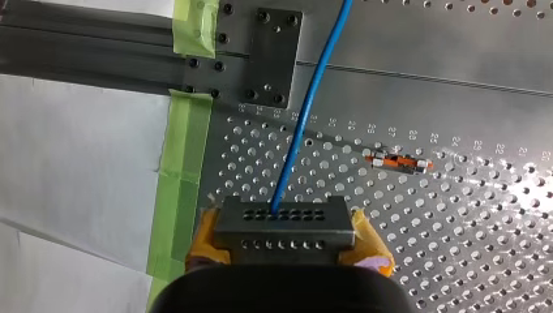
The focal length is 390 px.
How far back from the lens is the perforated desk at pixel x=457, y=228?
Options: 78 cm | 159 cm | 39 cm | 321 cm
39 cm
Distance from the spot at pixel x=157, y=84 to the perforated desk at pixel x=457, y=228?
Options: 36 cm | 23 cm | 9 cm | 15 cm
36 cm
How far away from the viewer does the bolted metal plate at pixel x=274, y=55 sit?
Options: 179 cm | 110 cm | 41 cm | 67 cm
41 cm
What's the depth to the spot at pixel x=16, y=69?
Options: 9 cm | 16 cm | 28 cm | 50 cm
50 cm
